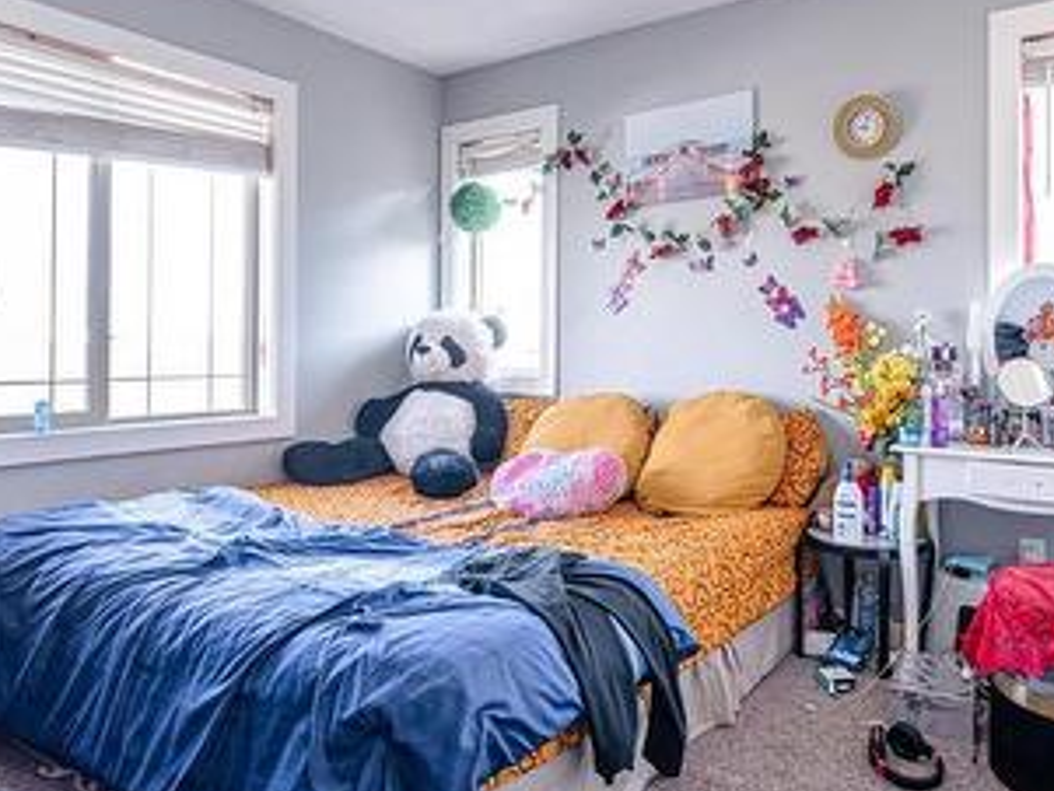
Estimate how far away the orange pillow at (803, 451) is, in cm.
276.4
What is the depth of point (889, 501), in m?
2.461
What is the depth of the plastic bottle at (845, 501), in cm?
250.5
